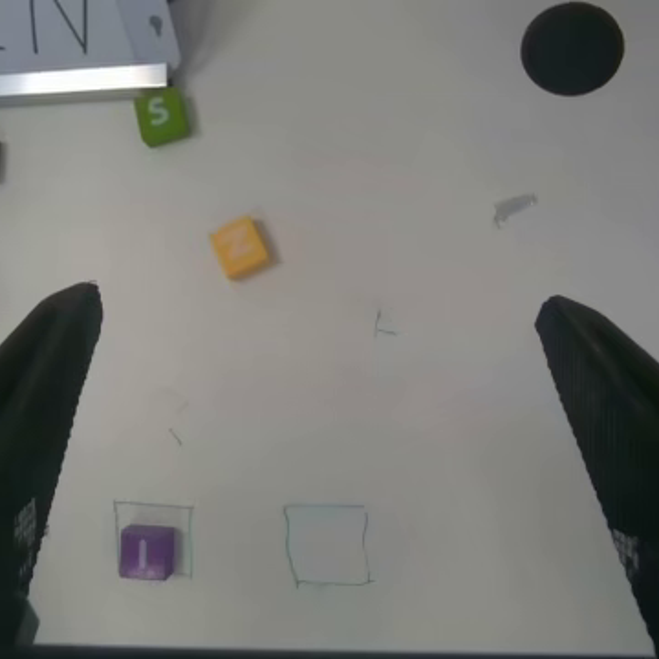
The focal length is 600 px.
- Suppose the picture is rotated 270 degrees clockwise. Is the green square then in the bottom or top half? Return JSON.
- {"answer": "bottom"}
- Does the green square appear somewhere other than right of the photo's centre? Return JSON.
- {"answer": "yes"}
